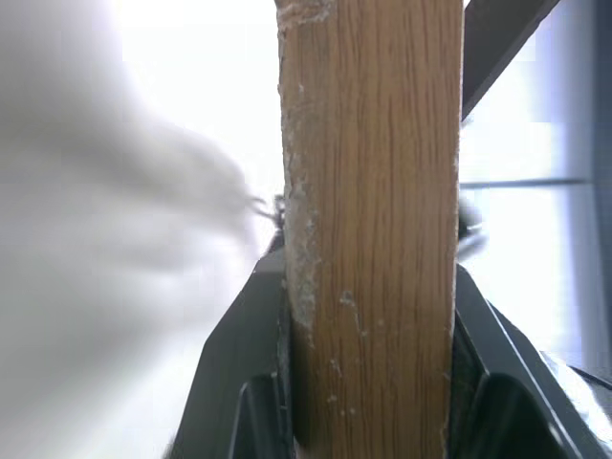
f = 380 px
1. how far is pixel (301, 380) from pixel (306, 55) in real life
About 0.053 meters.
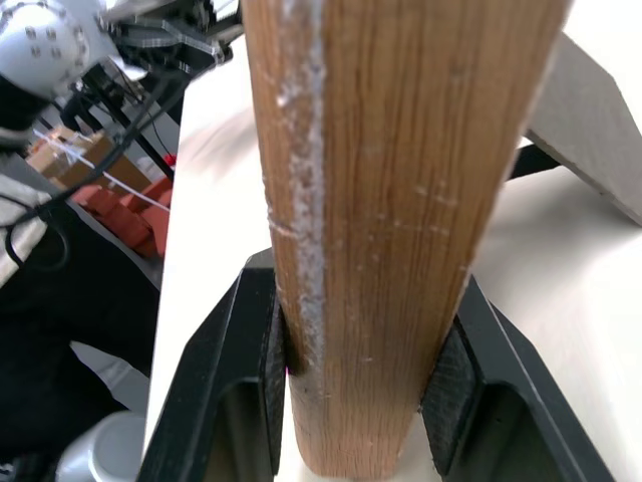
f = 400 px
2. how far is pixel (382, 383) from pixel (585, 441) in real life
About 0.030 meters.
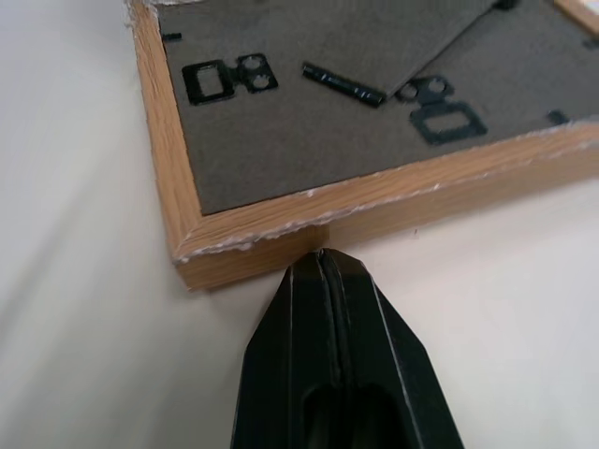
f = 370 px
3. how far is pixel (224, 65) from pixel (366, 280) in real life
About 0.088 meters.
